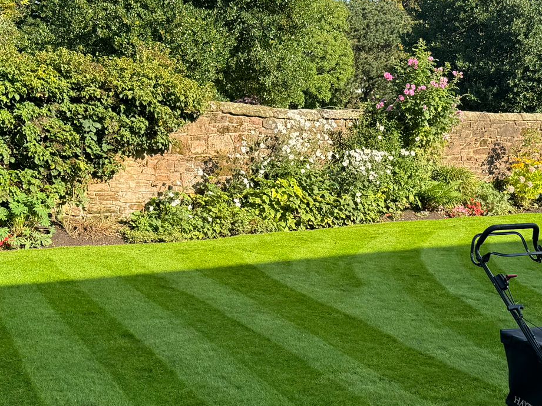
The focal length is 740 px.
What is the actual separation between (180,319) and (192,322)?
150mm

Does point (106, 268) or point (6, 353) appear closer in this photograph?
point (6, 353)

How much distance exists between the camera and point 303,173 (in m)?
12.2

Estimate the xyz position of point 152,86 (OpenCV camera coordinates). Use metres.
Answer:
(-1.72, -1.71, 11.21)

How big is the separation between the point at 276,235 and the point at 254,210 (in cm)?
67

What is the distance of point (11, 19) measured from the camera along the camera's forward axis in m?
30.2

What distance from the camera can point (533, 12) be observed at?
23359 millimetres

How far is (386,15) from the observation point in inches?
1460

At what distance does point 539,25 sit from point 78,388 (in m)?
21.6

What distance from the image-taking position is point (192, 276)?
8.55 meters

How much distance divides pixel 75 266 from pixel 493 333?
16.2 ft

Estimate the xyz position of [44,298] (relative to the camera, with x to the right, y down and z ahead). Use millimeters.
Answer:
(-2244, 959, 7501)

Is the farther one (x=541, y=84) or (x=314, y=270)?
(x=541, y=84)

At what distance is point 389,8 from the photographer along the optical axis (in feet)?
126

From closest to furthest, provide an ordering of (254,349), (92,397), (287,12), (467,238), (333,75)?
1. (92,397)
2. (254,349)
3. (467,238)
4. (287,12)
5. (333,75)

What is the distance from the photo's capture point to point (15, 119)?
33.5ft

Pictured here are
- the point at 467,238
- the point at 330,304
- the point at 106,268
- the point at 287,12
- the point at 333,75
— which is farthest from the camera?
the point at 333,75

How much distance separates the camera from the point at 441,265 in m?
9.14

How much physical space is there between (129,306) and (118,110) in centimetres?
461

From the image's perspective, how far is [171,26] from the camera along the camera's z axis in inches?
760

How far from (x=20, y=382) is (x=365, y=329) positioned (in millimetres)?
2944

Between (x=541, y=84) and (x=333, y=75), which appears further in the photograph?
(x=333, y=75)

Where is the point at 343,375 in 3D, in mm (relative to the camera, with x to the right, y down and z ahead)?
(551, 1317, 5506)
